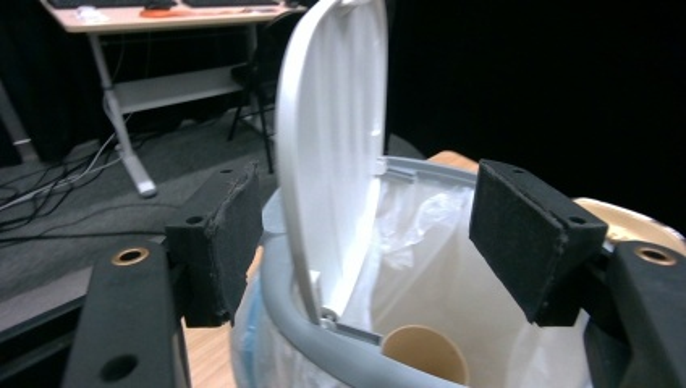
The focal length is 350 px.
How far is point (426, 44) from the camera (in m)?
1.453
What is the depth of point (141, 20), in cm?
122.8
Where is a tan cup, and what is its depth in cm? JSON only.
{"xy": [424, 354], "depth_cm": 30.9}
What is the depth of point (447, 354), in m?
0.301
